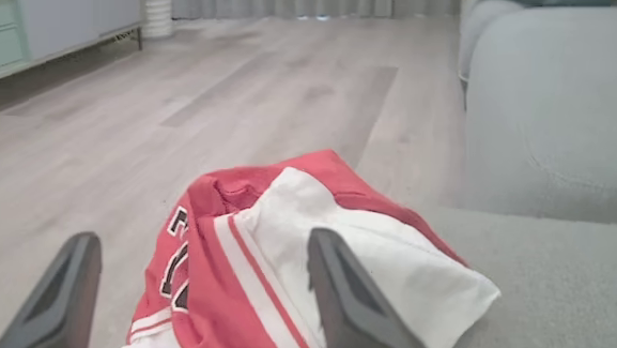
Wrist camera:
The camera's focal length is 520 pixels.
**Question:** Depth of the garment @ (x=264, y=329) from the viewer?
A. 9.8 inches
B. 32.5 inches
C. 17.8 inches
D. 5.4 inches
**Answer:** A.

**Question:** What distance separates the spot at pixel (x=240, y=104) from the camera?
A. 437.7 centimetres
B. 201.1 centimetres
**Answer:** B.

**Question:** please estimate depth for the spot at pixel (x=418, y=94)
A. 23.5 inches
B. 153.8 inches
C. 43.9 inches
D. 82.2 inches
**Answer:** D.

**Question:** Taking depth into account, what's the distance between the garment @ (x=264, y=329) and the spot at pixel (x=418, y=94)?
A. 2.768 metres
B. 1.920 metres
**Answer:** B.

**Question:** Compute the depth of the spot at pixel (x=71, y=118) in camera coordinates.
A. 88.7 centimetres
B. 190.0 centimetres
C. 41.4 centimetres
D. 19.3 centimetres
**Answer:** B.

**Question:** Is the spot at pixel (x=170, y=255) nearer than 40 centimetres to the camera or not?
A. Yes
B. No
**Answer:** A.

